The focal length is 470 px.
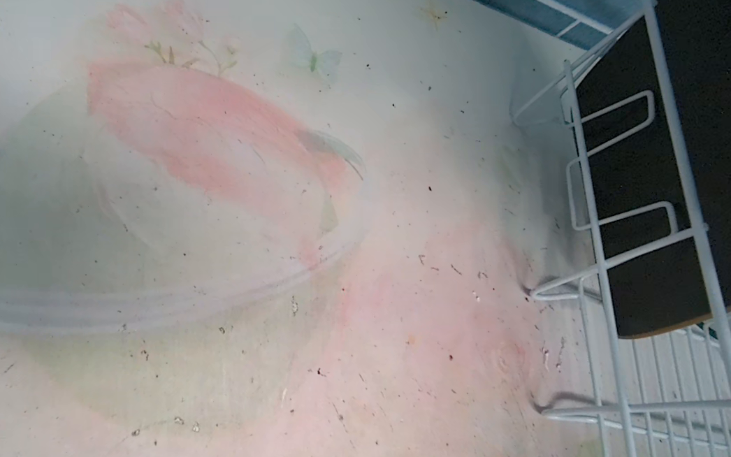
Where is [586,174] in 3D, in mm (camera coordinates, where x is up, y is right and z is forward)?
(34, 151, 406)

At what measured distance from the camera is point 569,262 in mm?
442

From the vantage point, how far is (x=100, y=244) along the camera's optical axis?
0.206 meters

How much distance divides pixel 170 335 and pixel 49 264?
0.066 m

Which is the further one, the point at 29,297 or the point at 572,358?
the point at 572,358

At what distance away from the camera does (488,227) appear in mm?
394

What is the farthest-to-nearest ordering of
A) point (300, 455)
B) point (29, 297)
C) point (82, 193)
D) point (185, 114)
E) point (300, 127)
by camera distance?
point (300, 127)
point (185, 114)
point (300, 455)
point (82, 193)
point (29, 297)

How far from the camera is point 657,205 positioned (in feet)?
1.171

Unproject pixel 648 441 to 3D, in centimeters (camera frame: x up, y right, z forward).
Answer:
(-15.1, 20.1, 41.2)

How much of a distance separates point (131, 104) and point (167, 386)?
0.474ft

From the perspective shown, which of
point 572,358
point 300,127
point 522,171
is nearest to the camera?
point 300,127

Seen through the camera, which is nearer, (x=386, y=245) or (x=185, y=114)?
(x=185, y=114)

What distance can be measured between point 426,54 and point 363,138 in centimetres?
11.2

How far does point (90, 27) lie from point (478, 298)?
29.9 centimetres

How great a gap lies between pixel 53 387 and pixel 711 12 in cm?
40.6

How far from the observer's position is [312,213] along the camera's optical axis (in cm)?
29.5

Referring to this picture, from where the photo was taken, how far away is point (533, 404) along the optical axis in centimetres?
36.1

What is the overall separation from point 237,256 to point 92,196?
82mm

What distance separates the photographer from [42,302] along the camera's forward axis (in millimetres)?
181

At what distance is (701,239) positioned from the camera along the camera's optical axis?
1.005ft

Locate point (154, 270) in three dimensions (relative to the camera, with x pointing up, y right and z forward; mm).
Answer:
(-20, -107, 219)

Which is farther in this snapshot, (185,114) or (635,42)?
(635,42)

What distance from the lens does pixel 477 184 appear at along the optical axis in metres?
0.404
